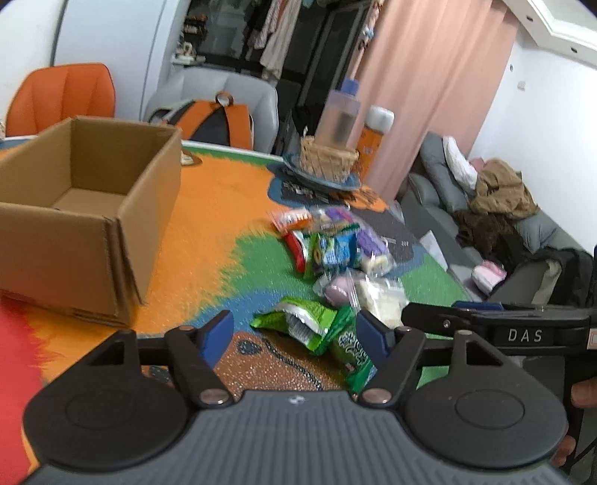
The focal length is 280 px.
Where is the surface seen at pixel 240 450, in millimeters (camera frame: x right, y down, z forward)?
(-11, 39, 43)

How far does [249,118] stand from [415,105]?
4.768 ft

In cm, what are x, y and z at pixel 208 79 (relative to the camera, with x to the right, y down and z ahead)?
(-31.1, -60.3, 81.9)

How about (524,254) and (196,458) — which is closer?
(196,458)

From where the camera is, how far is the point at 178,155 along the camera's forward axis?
0.270 meters

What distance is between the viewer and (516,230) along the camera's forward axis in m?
1.605

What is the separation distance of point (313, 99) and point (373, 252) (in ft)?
9.842

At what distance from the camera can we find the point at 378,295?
9.55 inches

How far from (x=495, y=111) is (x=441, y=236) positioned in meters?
1.450

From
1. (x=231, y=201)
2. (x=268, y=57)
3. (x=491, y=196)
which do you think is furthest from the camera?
(x=268, y=57)

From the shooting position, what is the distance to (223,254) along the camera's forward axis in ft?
0.936

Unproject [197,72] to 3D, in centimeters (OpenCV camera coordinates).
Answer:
(-35.2, -63.4, 80.7)

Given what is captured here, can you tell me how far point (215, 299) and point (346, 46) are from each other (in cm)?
281.8

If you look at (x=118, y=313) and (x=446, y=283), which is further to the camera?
(x=446, y=283)

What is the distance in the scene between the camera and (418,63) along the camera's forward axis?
57.11 inches

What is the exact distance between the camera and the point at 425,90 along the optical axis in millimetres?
1600

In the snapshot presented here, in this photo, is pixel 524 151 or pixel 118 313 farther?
pixel 524 151

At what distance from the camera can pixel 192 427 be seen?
0.047 m

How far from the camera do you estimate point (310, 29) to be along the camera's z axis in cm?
253.1

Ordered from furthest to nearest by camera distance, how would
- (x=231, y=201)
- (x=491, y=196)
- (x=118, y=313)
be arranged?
(x=491, y=196), (x=231, y=201), (x=118, y=313)

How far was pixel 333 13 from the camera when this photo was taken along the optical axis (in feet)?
7.633

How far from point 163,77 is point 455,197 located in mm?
2019

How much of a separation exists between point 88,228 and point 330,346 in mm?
185
